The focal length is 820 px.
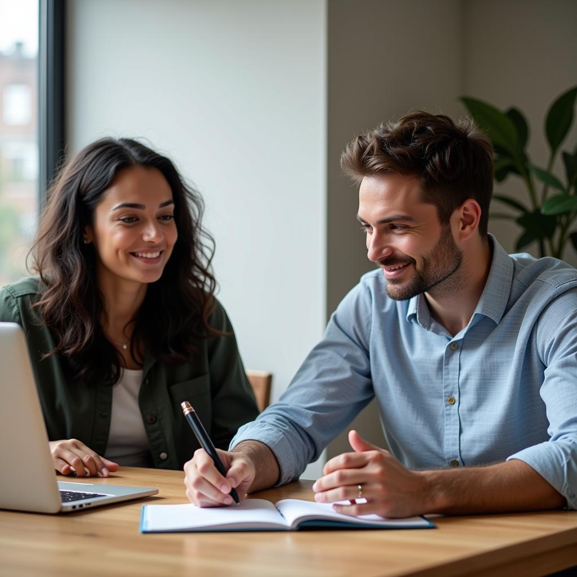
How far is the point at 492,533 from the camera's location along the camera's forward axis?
3.77ft

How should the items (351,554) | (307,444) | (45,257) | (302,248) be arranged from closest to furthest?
1. (351,554)
2. (307,444)
3. (45,257)
4. (302,248)

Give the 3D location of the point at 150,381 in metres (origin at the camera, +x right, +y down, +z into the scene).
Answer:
(-0.35, 0.23, 2.07)

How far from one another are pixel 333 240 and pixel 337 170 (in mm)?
250

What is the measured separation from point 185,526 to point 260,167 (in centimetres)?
207

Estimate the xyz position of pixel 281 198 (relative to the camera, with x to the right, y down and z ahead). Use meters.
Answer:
(-0.03, -0.33, 3.04)

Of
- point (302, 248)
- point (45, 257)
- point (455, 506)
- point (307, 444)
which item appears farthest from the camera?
point (302, 248)

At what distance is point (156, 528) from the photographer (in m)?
1.17

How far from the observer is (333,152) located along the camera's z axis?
9.64 ft

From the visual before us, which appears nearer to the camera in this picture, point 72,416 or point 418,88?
point 72,416

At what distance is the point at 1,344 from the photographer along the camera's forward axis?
48.4 inches

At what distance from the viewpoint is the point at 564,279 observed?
1.67m

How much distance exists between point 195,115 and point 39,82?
687 mm

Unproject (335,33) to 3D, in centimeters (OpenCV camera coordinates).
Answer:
(17, -91, 294)

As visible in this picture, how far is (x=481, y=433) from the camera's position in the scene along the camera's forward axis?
1672 mm

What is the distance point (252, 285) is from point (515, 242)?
4.06ft

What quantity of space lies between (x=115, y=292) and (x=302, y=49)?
1264 millimetres

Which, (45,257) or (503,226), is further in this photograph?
(503,226)

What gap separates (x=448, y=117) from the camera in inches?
72.3

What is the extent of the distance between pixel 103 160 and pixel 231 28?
1170mm

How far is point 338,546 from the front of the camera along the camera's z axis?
109cm

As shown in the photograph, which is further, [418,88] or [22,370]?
[418,88]

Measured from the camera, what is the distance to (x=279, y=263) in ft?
10.0
